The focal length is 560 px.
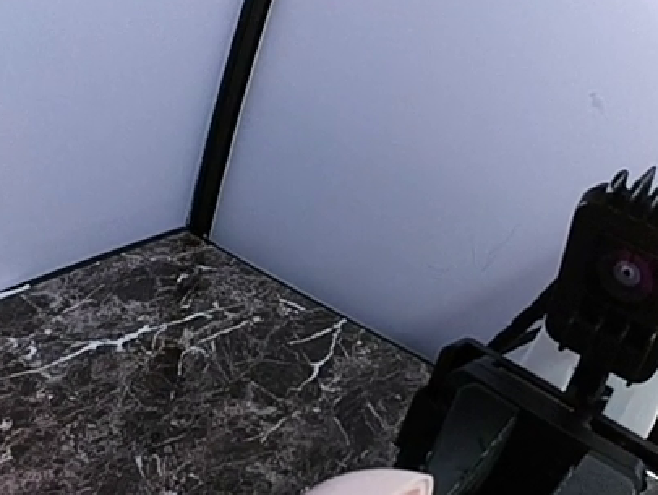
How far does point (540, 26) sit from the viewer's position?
623 millimetres

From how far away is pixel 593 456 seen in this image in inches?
5.38

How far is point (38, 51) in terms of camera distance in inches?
20.77

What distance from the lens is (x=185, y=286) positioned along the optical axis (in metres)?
0.71

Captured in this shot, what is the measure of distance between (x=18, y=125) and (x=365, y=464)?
0.52 m

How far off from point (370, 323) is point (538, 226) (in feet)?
0.98

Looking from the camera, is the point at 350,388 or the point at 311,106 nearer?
the point at 350,388

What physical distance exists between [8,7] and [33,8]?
30 mm

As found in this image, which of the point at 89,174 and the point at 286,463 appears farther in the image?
the point at 89,174

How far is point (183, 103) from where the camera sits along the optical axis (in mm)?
784

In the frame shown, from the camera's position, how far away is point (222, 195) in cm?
92.9

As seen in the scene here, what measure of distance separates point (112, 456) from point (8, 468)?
93mm

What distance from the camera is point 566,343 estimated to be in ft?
0.47

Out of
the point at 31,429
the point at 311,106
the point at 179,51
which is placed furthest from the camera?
the point at 311,106

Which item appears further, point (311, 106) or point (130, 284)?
point (311, 106)

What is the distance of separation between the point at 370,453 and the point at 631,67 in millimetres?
539

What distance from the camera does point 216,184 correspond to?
90.5cm

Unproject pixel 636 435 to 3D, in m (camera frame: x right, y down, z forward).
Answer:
(0.099, 0.061, 0.155)

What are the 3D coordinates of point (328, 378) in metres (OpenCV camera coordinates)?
(-0.002, 0.151, 0.629)

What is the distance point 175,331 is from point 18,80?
0.34 metres

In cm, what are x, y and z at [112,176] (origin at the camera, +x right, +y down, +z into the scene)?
(-29.6, -9.8, 71.9)

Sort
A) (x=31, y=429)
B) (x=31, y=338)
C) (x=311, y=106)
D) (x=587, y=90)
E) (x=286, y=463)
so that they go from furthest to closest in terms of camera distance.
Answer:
(x=311, y=106) → (x=587, y=90) → (x=31, y=338) → (x=286, y=463) → (x=31, y=429)

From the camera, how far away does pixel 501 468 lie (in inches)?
6.33
